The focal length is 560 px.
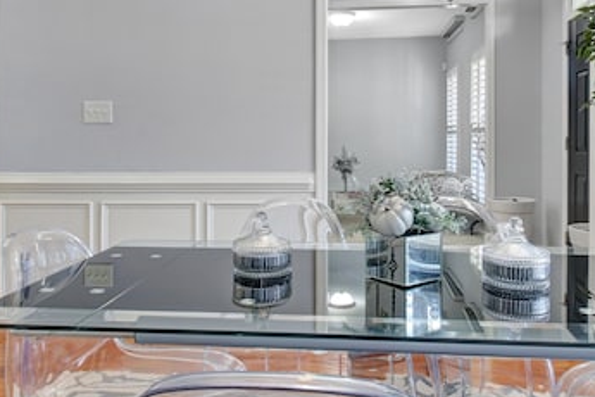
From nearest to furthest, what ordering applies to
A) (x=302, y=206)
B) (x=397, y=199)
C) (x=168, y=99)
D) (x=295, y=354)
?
(x=397, y=199) < (x=302, y=206) < (x=295, y=354) < (x=168, y=99)

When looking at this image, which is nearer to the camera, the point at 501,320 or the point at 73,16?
the point at 501,320

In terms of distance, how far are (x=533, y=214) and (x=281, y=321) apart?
175 inches

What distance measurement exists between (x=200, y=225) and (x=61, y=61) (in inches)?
51.1

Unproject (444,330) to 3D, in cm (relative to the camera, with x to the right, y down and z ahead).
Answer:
(30, 27, 115)

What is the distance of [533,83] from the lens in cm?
502

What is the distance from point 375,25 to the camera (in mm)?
7718

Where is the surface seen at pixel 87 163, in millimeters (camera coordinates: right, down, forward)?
(-1257, -219, 3372)

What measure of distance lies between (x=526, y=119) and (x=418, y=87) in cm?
370

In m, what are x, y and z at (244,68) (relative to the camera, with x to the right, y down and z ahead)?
(-0.31, -0.76, 3.21)

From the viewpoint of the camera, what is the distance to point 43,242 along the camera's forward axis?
1799 mm

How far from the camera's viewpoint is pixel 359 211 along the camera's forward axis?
5.48 feet

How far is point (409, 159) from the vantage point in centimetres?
871

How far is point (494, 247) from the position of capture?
1433 mm

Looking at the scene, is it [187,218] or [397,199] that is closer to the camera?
[397,199]

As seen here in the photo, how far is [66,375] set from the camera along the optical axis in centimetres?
165

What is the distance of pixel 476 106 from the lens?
20.3 ft

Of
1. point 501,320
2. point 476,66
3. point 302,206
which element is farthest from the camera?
point 476,66

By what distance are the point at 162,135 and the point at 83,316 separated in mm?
2147

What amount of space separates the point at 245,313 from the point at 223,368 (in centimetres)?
44

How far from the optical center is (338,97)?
875 cm

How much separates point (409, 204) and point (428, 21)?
661cm

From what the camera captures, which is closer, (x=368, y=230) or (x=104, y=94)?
(x=368, y=230)
